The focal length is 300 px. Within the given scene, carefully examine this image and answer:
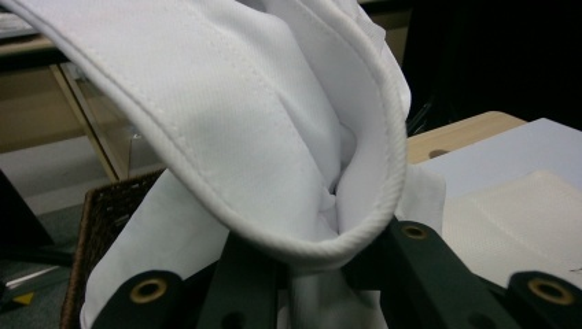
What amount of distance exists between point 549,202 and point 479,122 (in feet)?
0.979

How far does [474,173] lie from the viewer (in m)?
0.491

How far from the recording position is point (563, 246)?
1.208ft

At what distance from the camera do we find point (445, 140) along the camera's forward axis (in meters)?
0.632

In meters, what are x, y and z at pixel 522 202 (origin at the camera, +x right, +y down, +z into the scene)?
(0.337, 0.055, 0.431)

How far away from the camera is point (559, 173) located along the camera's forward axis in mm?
484

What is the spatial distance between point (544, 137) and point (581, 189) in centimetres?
16.5

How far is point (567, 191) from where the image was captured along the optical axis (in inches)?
17.59

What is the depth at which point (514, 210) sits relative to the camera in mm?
418

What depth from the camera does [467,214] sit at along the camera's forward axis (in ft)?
1.363

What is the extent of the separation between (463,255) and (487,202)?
11.9 cm

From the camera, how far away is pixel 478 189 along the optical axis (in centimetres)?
45.6

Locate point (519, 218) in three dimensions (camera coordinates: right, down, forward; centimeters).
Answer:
(31.4, 7.4, 40.6)

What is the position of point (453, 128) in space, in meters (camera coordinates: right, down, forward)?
(0.368, -0.083, 0.671)

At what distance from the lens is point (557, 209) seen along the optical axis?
0.419m
